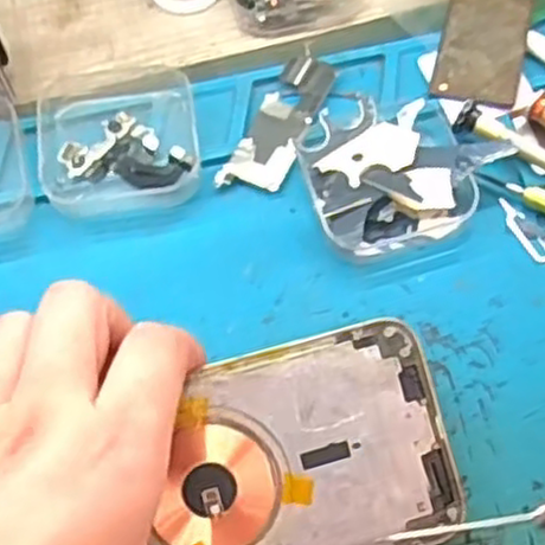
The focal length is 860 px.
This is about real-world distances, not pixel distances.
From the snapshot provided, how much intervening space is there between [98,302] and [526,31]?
0.225m

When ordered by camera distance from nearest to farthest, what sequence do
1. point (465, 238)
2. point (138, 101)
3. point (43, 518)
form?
point (43, 518) < point (465, 238) < point (138, 101)

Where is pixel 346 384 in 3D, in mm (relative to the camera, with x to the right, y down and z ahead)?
(25, 38, 288)

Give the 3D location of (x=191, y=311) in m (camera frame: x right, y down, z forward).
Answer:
(-0.031, 0.015, 0.336)

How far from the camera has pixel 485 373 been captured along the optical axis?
12.35 inches

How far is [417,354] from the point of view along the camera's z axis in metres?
0.289

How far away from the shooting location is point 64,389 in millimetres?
250

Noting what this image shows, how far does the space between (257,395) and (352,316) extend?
0.060 metres

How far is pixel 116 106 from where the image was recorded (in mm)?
372

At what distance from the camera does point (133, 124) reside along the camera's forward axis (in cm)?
36.7

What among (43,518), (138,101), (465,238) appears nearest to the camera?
(43,518)

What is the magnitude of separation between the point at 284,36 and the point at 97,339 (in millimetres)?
193

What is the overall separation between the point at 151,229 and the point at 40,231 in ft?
0.142

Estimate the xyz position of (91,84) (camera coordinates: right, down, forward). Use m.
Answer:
(-0.079, -0.082, 0.394)

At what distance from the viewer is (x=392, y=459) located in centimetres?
28.5

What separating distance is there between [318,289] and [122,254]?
0.079 meters

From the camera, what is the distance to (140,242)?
35.1 cm

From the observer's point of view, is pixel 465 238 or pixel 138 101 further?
pixel 138 101

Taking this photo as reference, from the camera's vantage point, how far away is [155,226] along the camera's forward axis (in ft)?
1.158

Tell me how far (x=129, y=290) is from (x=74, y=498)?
12.9 cm

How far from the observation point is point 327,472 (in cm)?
28.6
